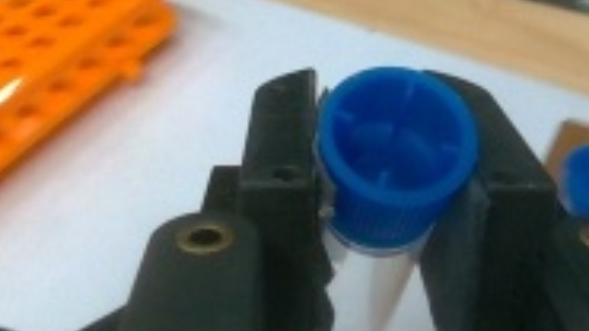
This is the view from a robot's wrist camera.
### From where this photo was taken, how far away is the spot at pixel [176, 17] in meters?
0.440 m

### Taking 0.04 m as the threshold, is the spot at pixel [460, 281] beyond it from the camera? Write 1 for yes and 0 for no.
1

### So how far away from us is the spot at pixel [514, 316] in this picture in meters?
0.082 m

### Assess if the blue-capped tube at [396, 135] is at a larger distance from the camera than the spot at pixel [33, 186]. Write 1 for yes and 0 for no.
0

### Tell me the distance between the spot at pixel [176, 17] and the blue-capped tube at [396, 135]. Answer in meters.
0.375 m

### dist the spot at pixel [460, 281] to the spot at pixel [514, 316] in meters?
0.007 m

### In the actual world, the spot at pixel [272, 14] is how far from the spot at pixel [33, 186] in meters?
0.177 m

